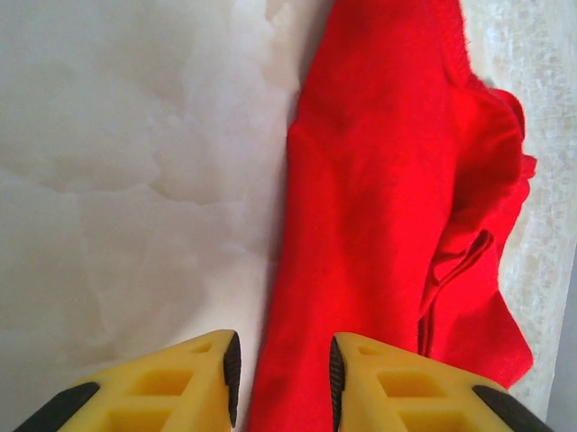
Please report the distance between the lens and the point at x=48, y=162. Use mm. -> ~76 mm.
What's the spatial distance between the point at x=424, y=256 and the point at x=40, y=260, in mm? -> ~117 mm.
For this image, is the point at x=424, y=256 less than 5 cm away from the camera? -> No.
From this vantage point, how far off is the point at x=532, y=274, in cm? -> ~35.6 cm.
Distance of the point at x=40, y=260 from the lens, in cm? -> ~7.7 cm.
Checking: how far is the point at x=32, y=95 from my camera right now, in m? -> ~0.073 m.
